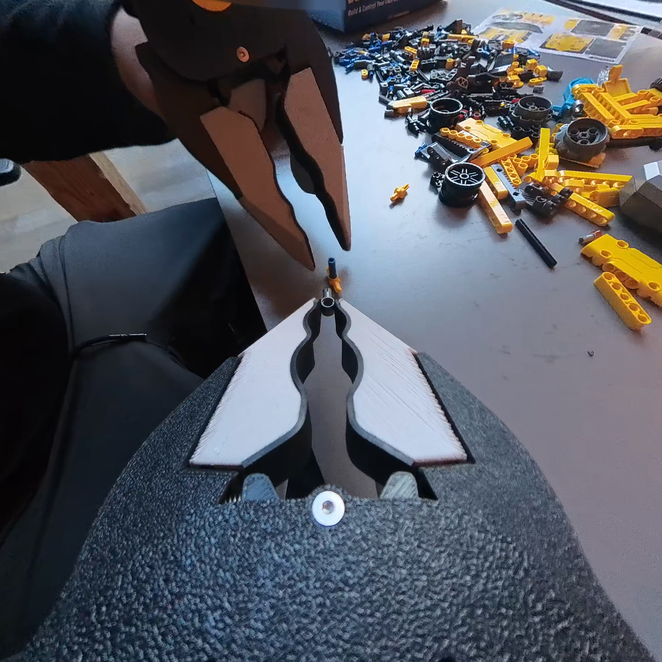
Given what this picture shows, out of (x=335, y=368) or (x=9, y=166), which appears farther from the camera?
(x=9, y=166)

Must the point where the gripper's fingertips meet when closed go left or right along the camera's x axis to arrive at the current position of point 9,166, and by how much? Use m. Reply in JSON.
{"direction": "left", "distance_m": 0.415}

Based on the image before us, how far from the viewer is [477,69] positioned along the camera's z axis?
310 mm

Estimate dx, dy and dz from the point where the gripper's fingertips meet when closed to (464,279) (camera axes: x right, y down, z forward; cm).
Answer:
(9.5, -2.2, 4.4)

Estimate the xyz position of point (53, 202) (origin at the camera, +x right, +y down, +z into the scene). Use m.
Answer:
(-1.424, -0.659, 1.426)

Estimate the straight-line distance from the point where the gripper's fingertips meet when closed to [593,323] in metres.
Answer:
0.166

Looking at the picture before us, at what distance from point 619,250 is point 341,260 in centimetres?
19.0

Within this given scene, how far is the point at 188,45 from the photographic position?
131mm

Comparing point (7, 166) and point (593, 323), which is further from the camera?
point (7, 166)

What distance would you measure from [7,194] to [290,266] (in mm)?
2245

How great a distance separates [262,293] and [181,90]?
0.115 metres

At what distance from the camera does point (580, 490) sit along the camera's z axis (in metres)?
0.133

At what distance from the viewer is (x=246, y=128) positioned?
0.150m

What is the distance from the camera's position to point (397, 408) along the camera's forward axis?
7.7cm

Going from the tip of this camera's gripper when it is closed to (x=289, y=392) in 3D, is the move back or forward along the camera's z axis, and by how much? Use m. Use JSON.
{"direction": "back", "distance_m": 0.071}

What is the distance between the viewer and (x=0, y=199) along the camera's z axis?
57.98 inches

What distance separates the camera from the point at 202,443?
6.7 cm

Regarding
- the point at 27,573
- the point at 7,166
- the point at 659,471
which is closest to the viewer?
the point at 659,471

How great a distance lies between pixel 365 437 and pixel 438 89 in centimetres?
41.0

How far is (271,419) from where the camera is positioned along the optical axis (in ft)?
0.240

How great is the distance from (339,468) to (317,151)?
181 mm

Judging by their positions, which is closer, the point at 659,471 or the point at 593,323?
the point at 659,471

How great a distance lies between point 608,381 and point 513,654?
17.8cm

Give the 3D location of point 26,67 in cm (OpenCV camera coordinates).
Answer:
(-22.3, -19.4, 20.4)

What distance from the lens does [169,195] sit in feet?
4.521

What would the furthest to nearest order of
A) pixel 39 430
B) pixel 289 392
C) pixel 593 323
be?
pixel 39 430
pixel 593 323
pixel 289 392

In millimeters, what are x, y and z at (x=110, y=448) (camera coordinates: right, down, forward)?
(-193, 103, 243)
